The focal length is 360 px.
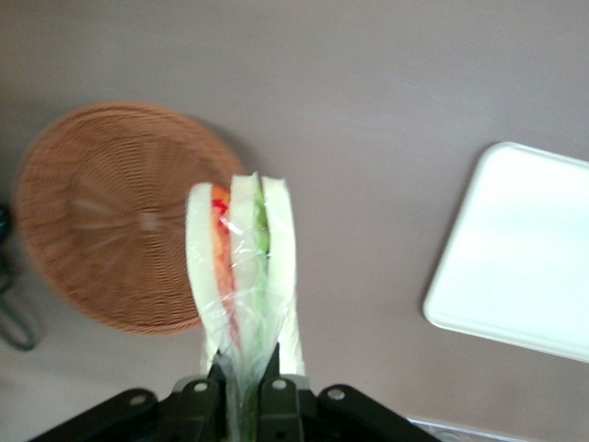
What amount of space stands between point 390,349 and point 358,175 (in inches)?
10.50

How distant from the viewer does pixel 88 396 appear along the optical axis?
1.863 ft

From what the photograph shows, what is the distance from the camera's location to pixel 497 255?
483mm

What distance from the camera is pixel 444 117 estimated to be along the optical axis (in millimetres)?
436

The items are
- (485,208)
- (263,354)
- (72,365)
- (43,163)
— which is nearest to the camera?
(263,354)

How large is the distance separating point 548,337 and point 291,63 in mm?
526

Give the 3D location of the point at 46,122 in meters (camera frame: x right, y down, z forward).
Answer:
(-0.315, -0.129, 0.446)

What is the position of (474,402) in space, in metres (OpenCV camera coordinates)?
(0.278, 0.278, 0.555)

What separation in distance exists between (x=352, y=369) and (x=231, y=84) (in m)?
0.44

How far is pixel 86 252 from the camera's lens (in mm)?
477

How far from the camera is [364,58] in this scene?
1.373 ft

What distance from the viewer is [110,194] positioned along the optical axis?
1.504ft

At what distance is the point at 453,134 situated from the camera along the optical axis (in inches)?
17.37

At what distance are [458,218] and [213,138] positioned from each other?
326 millimetres

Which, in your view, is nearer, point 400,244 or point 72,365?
point 400,244

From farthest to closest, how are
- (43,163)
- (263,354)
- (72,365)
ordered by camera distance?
(72,365) > (43,163) > (263,354)

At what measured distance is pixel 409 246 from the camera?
0.48 metres

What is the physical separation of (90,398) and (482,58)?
2.430 ft

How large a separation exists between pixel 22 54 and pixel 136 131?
0.16 m

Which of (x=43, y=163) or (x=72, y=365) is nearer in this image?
(x=43, y=163)

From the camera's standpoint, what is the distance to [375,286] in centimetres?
50.3

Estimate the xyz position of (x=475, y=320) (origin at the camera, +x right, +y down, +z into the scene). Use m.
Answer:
(0.257, 0.137, 0.512)

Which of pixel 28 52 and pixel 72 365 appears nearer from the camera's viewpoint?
pixel 28 52
